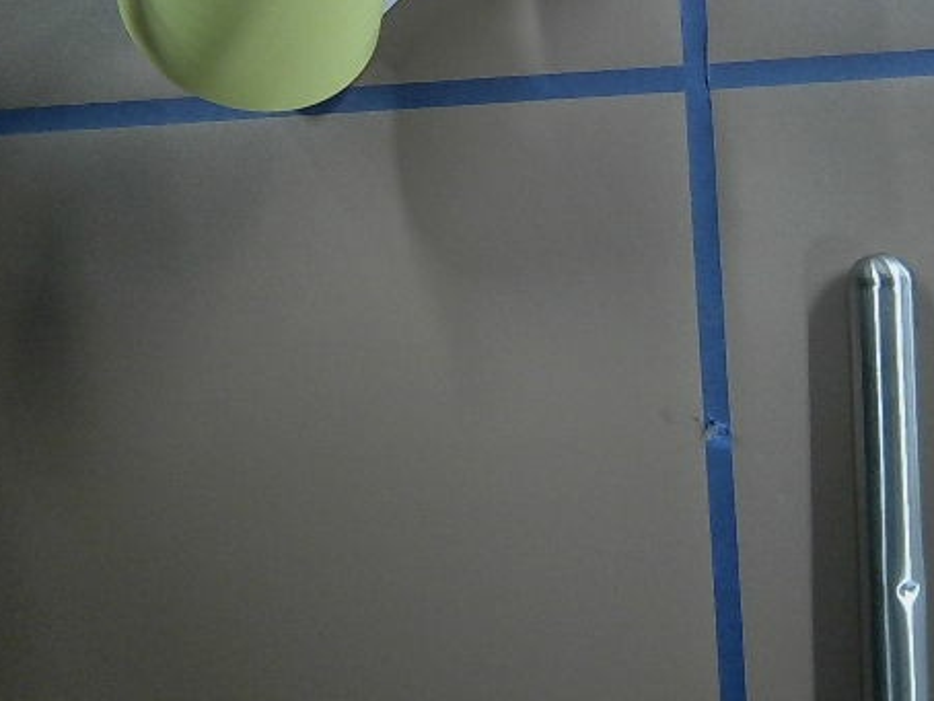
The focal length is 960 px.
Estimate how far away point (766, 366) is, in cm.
36.0
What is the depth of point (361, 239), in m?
0.365
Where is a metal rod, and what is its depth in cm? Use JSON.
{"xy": [881, 280], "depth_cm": 34.2}
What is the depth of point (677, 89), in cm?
36.1
